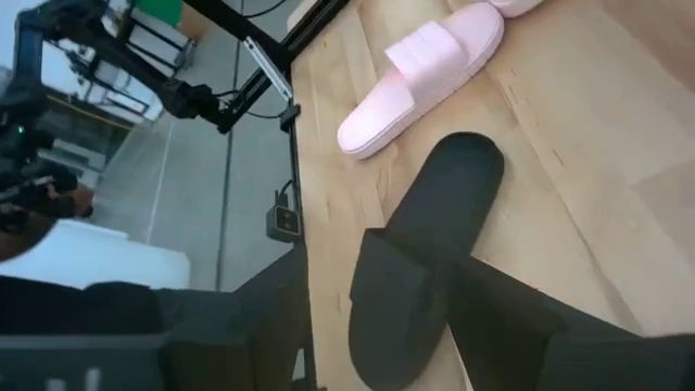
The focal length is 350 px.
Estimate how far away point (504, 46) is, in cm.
40.1
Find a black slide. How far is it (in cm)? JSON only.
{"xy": [411, 251], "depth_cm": 34.0}
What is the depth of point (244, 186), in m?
2.74
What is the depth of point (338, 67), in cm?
64.6
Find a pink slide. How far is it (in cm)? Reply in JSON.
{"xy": [445, 52], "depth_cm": 39.6}
